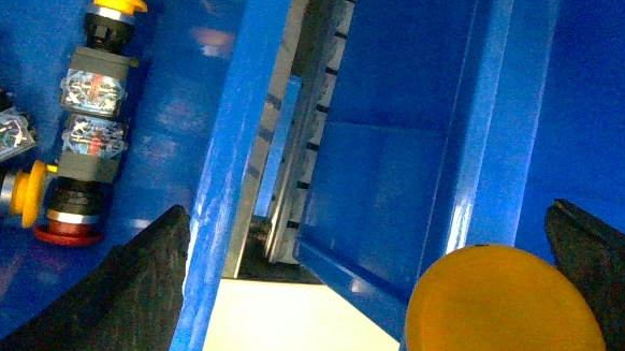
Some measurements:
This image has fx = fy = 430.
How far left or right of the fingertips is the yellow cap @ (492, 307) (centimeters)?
Around 2.4 cm right.
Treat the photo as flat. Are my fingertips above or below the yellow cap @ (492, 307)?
In the photo, the fingertips are above the yellow cap @ (492, 307).
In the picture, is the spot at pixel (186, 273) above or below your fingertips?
In the picture, the spot at pixel (186, 273) is below the fingertips.
